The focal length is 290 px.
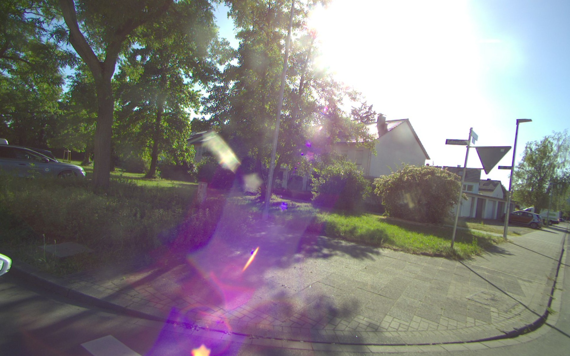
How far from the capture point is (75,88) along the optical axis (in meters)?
8.01

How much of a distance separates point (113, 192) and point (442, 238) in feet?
35.6

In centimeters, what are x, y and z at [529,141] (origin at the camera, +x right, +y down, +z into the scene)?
(3371, -596, 4068)

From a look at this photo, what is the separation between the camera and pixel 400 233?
1017cm

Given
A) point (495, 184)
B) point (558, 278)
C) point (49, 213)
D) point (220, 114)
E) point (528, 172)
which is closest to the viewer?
point (49, 213)

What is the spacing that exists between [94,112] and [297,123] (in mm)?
9700

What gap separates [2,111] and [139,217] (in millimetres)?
31705

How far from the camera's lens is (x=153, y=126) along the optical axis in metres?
24.7

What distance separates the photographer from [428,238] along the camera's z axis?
9.49 meters

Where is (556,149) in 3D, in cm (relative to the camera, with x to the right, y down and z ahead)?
(3669, -481, 3978)

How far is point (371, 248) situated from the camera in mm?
7731

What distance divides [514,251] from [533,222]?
87.1 ft

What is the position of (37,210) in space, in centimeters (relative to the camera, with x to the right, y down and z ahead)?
(-445, 43, 525)

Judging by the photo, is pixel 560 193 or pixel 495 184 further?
pixel 495 184

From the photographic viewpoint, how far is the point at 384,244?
810 centimetres

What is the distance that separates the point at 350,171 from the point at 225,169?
1034cm

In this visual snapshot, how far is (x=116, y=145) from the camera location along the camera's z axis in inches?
1034

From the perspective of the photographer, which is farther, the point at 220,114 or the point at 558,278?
the point at 220,114

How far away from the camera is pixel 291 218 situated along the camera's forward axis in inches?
403

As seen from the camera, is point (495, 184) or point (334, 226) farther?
point (495, 184)

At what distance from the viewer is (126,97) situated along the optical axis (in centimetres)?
2411

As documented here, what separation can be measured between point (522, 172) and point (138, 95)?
49.0 meters

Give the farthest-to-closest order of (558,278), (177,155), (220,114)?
(177,155) > (220,114) > (558,278)
